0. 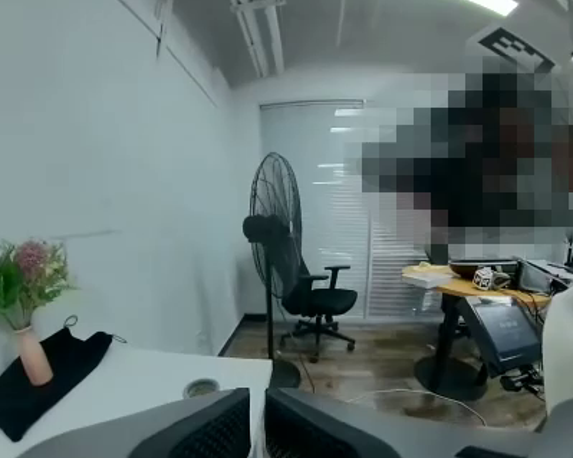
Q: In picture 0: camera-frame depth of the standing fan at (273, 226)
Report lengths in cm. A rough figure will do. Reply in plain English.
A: From the lens, the standing fan at (273, 226) is about 116 centimetres away.
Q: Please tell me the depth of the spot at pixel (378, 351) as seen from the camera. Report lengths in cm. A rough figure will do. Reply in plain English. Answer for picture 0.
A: The range from the camera to the spot at pixel (378, 351) is 157 centimetres.
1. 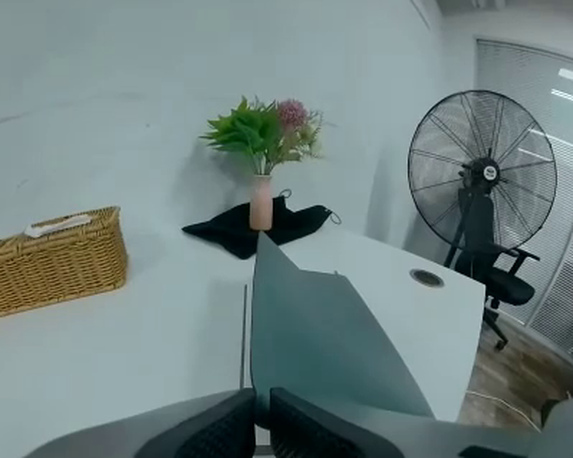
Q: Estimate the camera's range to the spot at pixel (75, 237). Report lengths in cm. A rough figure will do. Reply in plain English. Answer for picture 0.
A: From the lens, the spot at pixel (75, 237) is about 47 centimetres away.
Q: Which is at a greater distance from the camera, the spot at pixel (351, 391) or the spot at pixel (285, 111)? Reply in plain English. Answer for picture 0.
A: Of the spot at pixel (351, 391) and the spot at pixel (285, 111), the one farther from the camera is the spot at pixel (285, 111).
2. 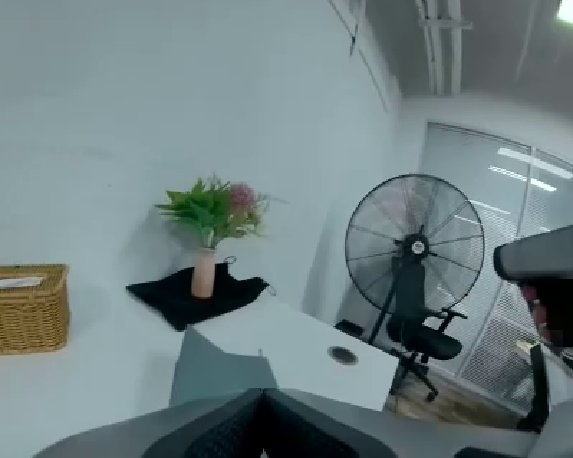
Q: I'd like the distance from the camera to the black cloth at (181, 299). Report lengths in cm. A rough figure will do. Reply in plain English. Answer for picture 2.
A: The black cloth at (181, 299) is at a depth of 44 centimetres.
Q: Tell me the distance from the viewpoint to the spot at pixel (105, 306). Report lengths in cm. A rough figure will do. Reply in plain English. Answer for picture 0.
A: Along the camera's viewing axis, the spot at pixel (105, 306) is 54 centimetres out.
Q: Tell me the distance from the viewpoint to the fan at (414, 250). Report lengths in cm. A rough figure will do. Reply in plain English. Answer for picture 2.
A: The depth of the fan at (414, 250) is 112 centimetres.
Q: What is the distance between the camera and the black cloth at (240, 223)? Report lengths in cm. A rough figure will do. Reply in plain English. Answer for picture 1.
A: The camera is separated from the black cloth at (240, 223) by 52 centimetres.
